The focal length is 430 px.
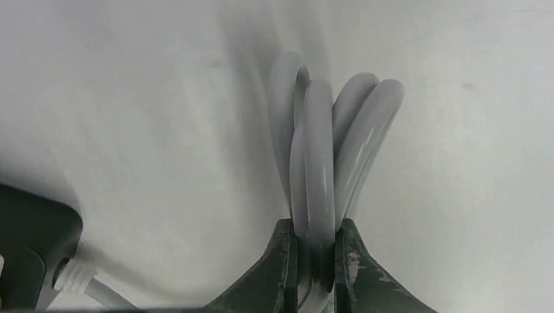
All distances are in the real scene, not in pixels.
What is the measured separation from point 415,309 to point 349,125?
72 millimetres

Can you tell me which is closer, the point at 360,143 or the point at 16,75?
the point at 360,143

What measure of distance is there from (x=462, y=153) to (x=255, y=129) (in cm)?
8.9

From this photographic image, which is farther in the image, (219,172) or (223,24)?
(219,172)

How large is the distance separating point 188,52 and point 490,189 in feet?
0.464

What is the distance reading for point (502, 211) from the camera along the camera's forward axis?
7.49 inches

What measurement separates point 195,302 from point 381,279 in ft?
0.455

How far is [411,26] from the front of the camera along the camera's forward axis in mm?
162

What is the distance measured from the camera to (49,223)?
0.578 ft

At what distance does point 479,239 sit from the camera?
7.70 inches

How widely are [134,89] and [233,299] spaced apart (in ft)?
0.371

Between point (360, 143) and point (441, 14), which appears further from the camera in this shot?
point (441, 14)

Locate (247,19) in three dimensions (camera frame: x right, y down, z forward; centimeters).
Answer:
(-1.0, -5.0, 16.2)

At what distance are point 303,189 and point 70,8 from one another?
0.106m

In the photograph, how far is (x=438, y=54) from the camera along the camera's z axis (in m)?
0.166

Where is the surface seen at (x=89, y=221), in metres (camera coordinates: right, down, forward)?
(-0.078, 0.028, 0.191)

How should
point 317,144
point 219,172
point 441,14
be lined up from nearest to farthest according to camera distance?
point 317,144
point 441,14
point 219,172

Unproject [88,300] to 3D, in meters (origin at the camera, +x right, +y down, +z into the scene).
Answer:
(-0.086, 0.067, 0.207)

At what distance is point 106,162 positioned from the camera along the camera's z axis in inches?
7.14

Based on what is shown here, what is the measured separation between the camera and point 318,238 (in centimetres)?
11.7

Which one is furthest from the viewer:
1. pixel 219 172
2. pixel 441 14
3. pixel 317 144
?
pixel 219 172

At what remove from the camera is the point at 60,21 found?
16.3 centimetres

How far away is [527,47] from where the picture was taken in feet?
0.539
